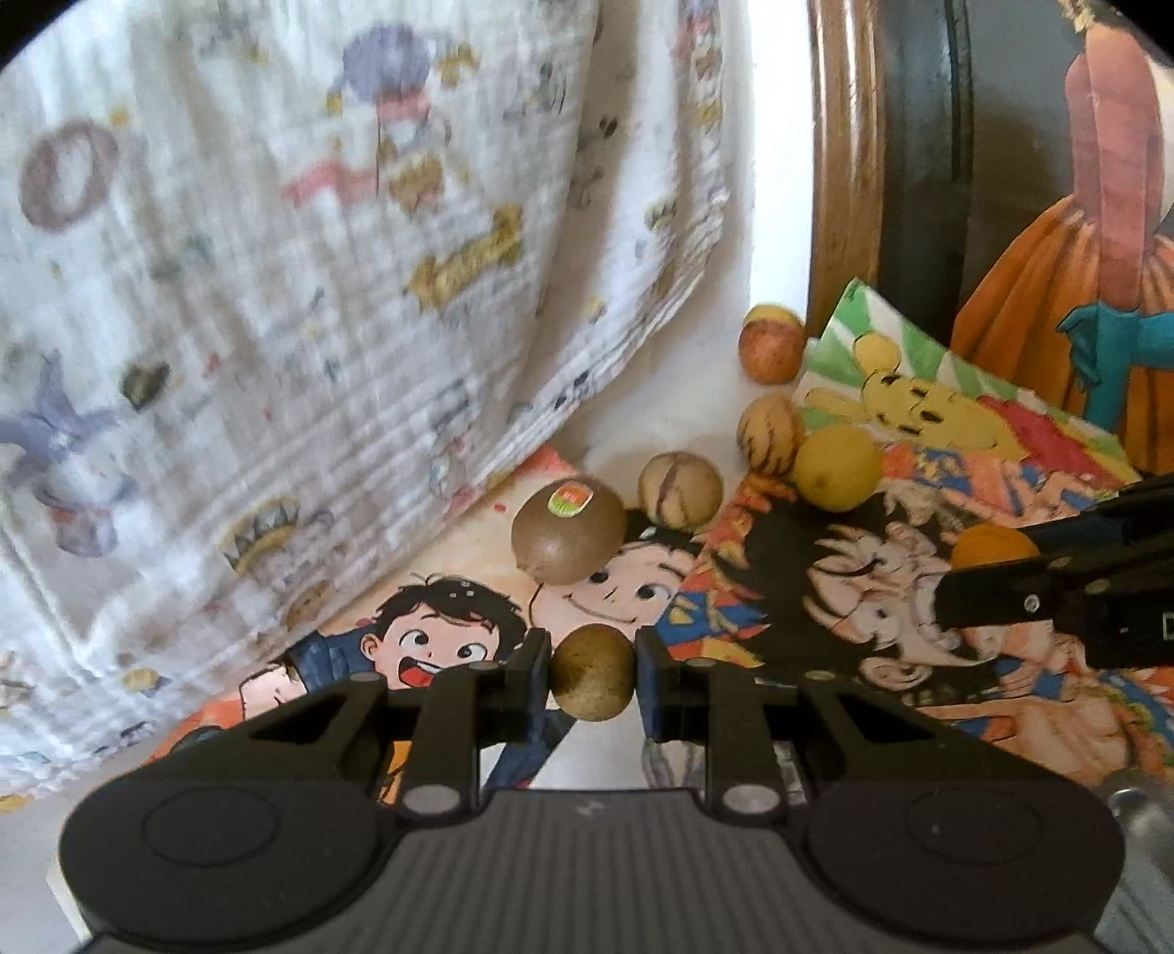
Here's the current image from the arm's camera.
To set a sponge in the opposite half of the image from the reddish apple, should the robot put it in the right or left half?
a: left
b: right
a
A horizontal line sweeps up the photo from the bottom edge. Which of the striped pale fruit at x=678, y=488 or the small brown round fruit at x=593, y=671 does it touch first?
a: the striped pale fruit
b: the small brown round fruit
b
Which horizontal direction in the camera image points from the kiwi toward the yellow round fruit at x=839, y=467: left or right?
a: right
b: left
a
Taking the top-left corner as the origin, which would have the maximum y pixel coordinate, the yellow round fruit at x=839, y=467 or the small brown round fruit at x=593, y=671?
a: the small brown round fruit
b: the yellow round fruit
a
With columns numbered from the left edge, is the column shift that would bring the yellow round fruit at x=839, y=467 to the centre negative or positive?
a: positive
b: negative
b
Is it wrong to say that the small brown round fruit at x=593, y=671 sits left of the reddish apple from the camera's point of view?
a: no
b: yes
a
